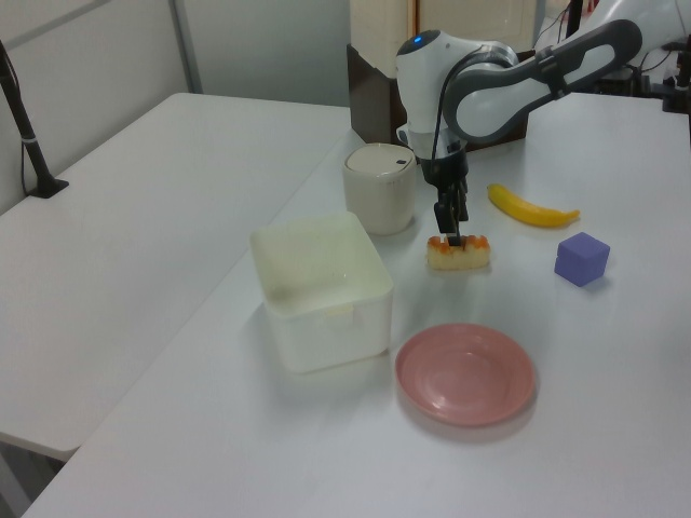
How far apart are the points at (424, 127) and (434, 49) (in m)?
0.119
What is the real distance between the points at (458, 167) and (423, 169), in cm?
5.7
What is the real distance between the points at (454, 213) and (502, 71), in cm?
28.6
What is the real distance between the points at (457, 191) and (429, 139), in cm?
11.9
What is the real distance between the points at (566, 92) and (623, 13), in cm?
11.2
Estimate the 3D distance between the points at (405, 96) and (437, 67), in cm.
6.6
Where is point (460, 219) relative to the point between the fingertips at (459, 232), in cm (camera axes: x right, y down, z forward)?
0.6, -2.4, 2.5
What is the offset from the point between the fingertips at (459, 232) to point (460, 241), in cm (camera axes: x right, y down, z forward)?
-0.5, 1.6, -3.9
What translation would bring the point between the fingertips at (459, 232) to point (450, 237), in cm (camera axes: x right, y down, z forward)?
-2.3, 1.1, -4.6
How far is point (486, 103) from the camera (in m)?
0.871
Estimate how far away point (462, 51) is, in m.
0.949
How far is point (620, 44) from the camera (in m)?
0.820
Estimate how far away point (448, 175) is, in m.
1.057
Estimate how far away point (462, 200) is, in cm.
116.2
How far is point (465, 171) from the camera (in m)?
1.071
